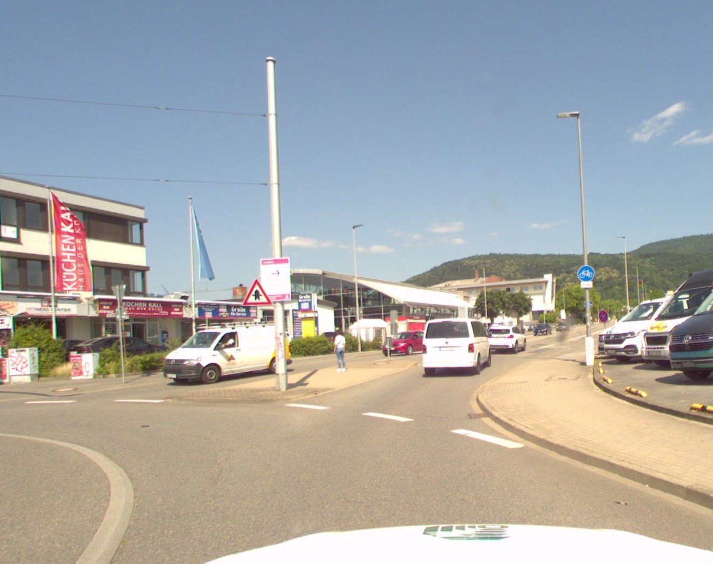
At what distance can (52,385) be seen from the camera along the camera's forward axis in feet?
75.7

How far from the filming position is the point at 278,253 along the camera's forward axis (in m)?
15.8

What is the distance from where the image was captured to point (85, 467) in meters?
7.04

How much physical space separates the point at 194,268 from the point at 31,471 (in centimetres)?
2106

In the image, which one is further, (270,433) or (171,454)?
(270,433)

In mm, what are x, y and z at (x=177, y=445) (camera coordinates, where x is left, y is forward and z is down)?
(2543, 8272, 2418)

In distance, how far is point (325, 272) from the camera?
7085cm

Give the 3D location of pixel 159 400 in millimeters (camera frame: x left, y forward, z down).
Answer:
(5476, 16452, 3463)

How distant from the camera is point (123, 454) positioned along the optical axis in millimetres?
7807

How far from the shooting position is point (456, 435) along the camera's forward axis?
753 cm

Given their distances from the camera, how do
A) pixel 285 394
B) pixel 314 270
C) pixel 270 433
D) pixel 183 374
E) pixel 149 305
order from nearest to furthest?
1. pixel 270 433
2. pixel 285 394
3. pixel 183 374
4. pixel 149 305
5. pixel 314 270

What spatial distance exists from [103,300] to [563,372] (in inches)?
1168

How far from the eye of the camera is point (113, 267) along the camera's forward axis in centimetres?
3956

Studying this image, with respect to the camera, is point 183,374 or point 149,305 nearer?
point 183,374

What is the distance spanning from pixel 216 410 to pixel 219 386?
6.22 m

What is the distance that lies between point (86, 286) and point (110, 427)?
1743 cm

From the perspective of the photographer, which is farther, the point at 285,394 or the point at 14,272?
the point at 14,272

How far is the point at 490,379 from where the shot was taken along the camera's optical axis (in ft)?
51.6

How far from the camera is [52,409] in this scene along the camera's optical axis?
50.8 feet

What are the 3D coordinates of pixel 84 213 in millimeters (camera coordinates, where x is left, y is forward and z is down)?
(17030, 38884, -4192)

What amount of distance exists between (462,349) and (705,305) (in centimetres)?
816

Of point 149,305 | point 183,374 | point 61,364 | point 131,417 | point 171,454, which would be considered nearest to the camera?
point 171,454

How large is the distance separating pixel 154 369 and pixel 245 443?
1771 centimetres
